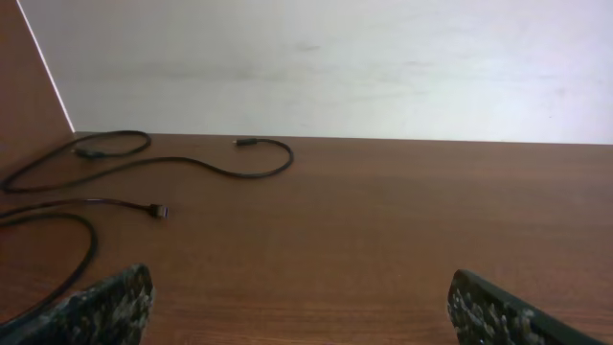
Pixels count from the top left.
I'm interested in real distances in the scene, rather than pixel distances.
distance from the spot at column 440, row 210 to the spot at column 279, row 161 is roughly 26.9 cm
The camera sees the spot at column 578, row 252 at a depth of 34.4 cm.
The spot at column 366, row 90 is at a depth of 58.8 cm.
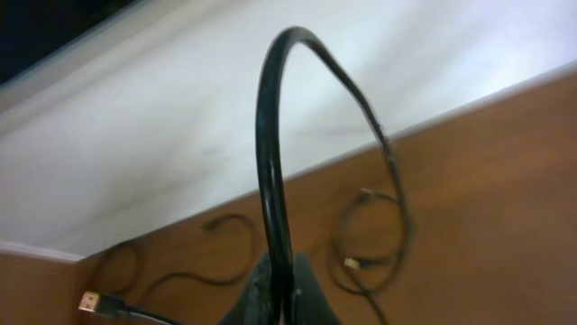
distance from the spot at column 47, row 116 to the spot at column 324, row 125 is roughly 40.4 cm
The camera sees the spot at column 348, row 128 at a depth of 53.5 cm.
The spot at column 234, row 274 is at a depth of 56.2 cm.
